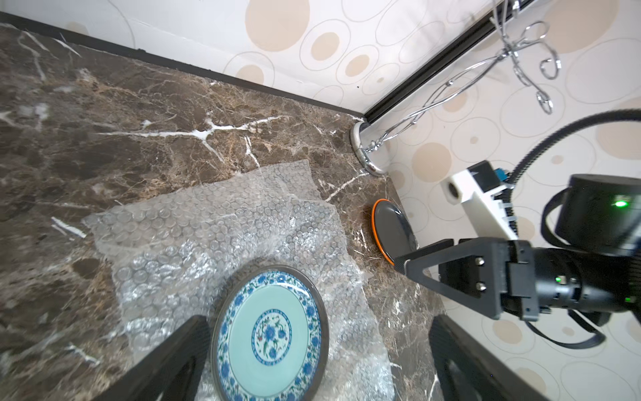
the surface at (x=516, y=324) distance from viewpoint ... 555 mm
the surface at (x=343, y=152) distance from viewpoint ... 522 mm
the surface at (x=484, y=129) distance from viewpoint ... 555 mm
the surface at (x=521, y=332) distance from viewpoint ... 549 mm
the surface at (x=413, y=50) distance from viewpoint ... 540 mm
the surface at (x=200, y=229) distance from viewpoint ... 257 mm
